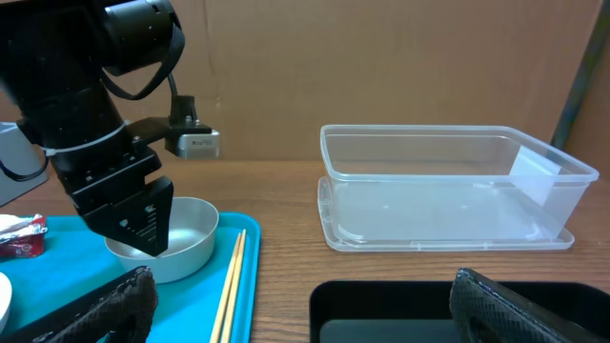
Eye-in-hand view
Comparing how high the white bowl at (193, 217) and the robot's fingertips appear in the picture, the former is higher.
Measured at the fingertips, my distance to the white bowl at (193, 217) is 34.2 cm.
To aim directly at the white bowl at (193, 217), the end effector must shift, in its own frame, down.
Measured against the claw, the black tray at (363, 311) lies right.
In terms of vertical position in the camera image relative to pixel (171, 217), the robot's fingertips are further down.
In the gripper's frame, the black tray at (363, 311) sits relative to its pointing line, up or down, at 16.8 cm down.
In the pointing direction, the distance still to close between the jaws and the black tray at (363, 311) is 13.6 cm.
